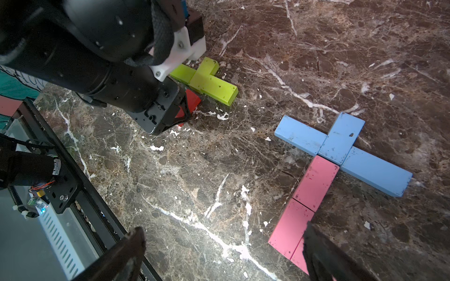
wrist view, fingers at the red block @ (194, 101), up or down?
Answer:
up
Is the red block @ (194, 101) left or right of the gripper, and by how much?
Answer:
53 millimetres left
lateral delta fingertips to the lime green block @ (183, 73)
Answer:
78 millimetres left
can u tell if the pink block @ (317, 179) is left or right of gripper
Answer:
right
